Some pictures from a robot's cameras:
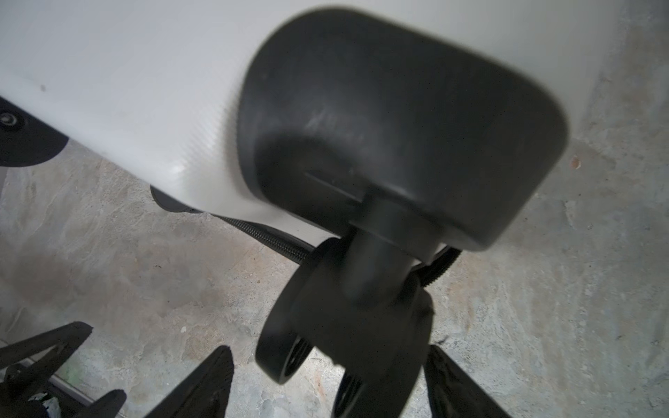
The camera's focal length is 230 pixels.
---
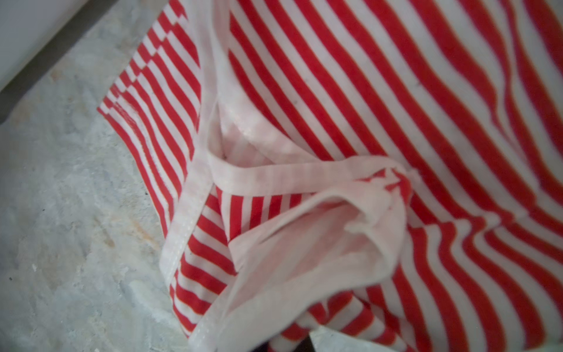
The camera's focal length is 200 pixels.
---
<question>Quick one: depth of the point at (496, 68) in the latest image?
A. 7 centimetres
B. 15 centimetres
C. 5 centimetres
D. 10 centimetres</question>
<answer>A. 7 centimetres</answer>
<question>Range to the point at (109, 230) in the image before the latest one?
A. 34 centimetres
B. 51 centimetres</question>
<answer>A. 34 centimetres</answer>
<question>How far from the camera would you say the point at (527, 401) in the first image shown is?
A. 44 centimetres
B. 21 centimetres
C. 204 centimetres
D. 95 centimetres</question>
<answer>B. 21 centimetres</answer>
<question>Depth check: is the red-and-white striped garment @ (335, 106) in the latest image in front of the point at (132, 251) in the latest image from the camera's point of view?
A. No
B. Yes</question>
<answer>B. Yes</answer>
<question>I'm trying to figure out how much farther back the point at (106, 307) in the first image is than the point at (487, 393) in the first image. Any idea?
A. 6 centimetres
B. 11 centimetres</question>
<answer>B. 11 centimetres</answer>
